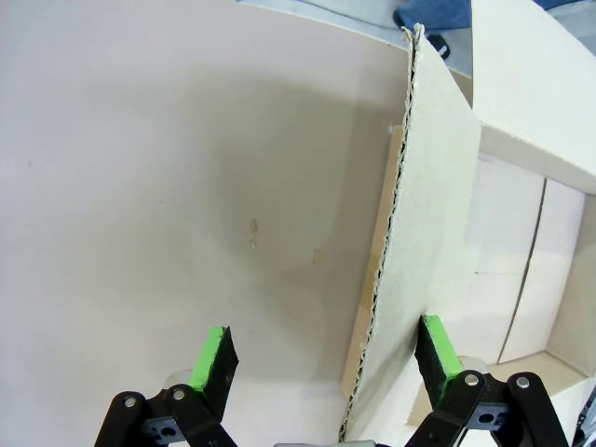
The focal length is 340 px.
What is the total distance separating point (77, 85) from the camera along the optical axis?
20.2 centimetres

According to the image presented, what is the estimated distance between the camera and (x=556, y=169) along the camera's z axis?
0.858ft

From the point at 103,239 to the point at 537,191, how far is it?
0.45 metres

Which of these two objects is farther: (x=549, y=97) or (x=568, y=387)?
(x=568, y=387)

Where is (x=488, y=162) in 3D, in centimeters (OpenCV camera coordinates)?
(19.2, -6.7, 30.0)

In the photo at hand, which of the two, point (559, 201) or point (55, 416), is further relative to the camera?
point (559, 201)

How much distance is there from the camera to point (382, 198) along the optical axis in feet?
0.92

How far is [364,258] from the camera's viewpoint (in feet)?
0.95

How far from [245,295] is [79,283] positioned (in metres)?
0.14

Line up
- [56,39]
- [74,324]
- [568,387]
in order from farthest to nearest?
[568,387] → [74,324] → [56,39]

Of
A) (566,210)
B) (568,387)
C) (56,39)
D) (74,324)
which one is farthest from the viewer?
(566,210)

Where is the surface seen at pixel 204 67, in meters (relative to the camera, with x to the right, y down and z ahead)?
(-0.069, -0.119, 0.225)

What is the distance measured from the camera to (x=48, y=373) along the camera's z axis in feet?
0.78

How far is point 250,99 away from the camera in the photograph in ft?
0.78

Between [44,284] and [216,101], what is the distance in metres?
0.21

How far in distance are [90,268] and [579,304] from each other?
583 millimetres

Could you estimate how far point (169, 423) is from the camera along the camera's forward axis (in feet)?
0.28

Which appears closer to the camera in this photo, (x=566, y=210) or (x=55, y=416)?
(x=55, y=416)

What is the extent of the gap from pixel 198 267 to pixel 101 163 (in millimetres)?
111

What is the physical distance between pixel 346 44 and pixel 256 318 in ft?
0.78

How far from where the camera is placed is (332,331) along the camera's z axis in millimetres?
296

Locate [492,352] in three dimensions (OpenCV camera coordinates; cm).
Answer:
(24.7, 15.7, 36.1)

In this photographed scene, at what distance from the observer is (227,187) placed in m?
0.25
